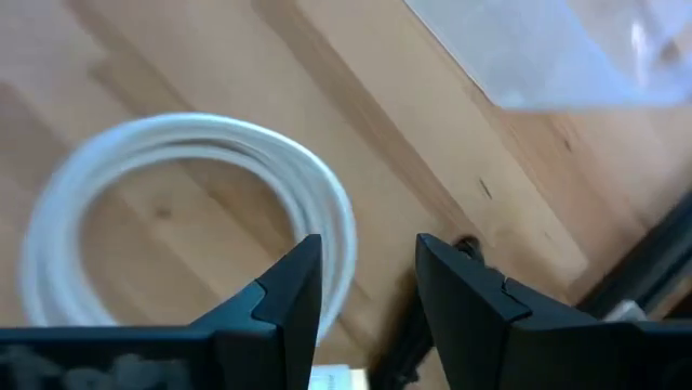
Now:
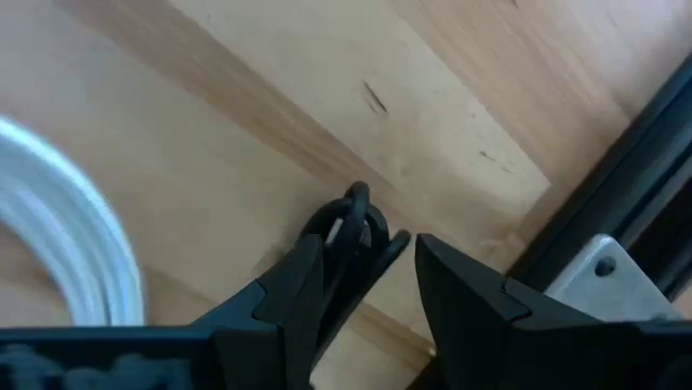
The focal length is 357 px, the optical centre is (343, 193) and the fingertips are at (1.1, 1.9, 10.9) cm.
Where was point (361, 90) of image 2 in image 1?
[477, 182]
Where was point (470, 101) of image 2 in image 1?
[540, 200]
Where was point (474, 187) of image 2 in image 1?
[538, 255]
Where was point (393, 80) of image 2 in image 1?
[496, 179]
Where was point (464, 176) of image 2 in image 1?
[533, 246]
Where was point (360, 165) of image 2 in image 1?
[471, 226]
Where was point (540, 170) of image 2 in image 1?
[582, 254]
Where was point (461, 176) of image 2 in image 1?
[531, 246]
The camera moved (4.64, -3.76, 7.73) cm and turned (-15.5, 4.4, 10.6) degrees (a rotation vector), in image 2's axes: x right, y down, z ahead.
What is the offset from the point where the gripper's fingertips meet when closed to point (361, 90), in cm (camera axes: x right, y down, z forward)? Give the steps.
Same point in image 1: (477, 182)
Lens distortion: small
With the camera's turn undone = (477, 182) rotated by (15.5, -4.4, -10.6) degrees = (439, 61)
Shift in x = 439 - 361 = 78 px
Pixels from centre = 439 - 343 = 96 px
Depth = (focal length · move right - pixels from centre · move ahead) / shift = (357 · 4.64 - 96 · 7.73) / 78 = (1656.48 - 742.08) / 78 = 914.4 / 78 = 11.7 cm
Right of the camera = (x - centre x) · depth / focal length = (361 - 343) · 11.7 / 357 = 0.6 cm
Down from the camera = (y - centre y) · depth / focal length = (90 - 193) · 11.7 / 357 = -3.4 cm
From the fingertips = (right, down, depth) - fingertips = (0.6, -3.4, 11.7) - (1.1, 1.9, 10.9) = (-0.5, -5.3, 0.8) cm
Would closing now pinch that exact spot? no
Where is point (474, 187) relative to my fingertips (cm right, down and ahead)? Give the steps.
Same point in image 1: (538, 255)
Lens distortion: small
With the camera's turn undone = (538, 255) rotated by (15.5, -4.4, -10.6) degrees = (503, 124)
Shift in y = 124 - 187 = -63 px
Pixels from centre = 124 - 193 = -69 px
Depth = (focal length · move down - pixels from centre · move ahead) / shift = (357 · (-3.76) - (-69) · 7.73) / (-63) = (-1342.32 - (-533.37)) / (-63) = -808.95 / (-63) = 12.8 cm
Right of the camera = (x - centre x) · depth / focal length = (474 - 343) · 12.8 / 357 = 4.7 cm
Down from the camera = (y - centre y) · depth / focal length = (187 - 193) · 12.8 / 357 = -0.2 cm
From the fingertips = (right, down, depth) - fingertips = (4.7, -0.2, 12.8) - (1.1, 1.9, 10.9) = (3.6, -2.1, 1.9) cm
Would closing now pinch that exact spot? no
